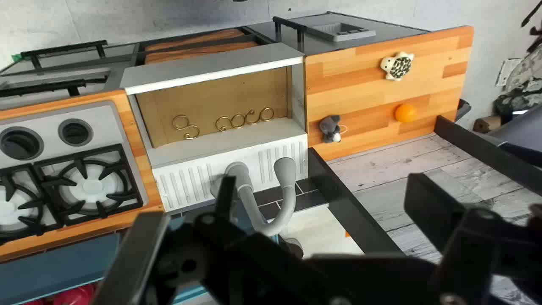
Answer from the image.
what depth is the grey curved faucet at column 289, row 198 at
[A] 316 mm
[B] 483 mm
[B] 483 mm
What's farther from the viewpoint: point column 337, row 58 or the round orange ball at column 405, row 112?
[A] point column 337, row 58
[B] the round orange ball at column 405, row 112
[B] the round orange ball at column 405, row 112
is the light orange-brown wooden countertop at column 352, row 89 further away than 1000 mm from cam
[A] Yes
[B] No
[B] No
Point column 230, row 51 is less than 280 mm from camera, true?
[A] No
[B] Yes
[A] No
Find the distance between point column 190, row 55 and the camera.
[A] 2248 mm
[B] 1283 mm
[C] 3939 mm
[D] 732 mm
[D] 732 mm
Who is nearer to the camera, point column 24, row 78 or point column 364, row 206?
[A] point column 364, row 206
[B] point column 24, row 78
[A] point column 364, row 206
